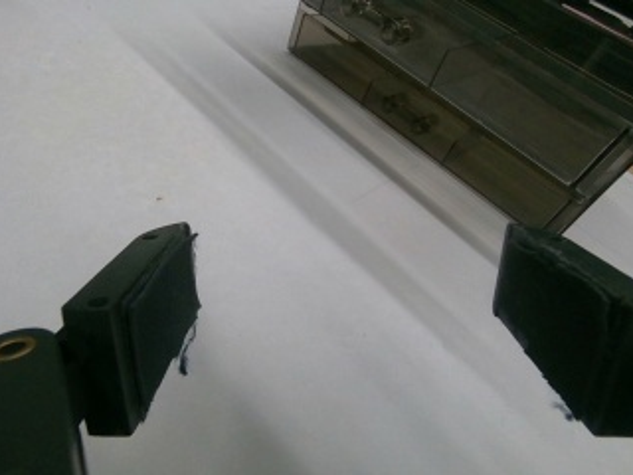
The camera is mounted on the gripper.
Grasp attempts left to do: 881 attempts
<question>What's the depth of the spot at <285, 72> in this frame?</question>
<answer>302mm</answer>
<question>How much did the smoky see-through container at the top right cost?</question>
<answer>I can't tell its price from the photo.</answer>
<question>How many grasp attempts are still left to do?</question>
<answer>881 attempts</answer>
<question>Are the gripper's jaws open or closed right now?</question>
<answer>The gripper is open, with a wide gap between its two dark pads.</answer>
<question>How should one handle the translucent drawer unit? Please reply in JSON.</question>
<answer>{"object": "translucent drawer unit", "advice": ["keep it level so the drawers don't slide out", "support the whole body rather than lifting by a knob", "grip gently to avoid cracking or scratching it"]}</answer>
<question>What depth does the camera see the drawer box near <497, 90> at?</question>
<answer>175mm</answer>
